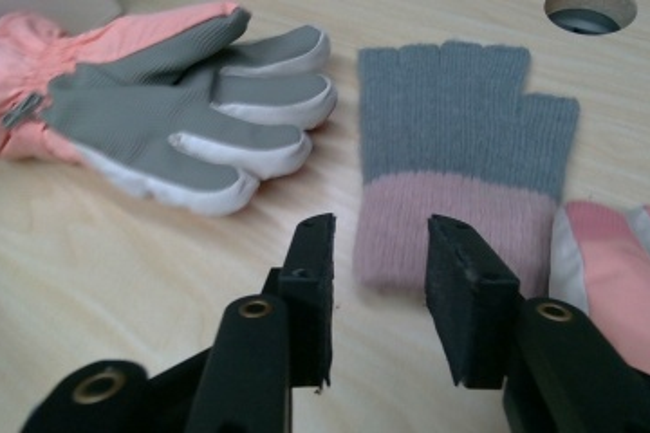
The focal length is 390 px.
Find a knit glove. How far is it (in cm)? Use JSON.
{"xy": [466, 139], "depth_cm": 19.8}
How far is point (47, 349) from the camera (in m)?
0.181
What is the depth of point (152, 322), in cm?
18.0
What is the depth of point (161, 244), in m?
0.197
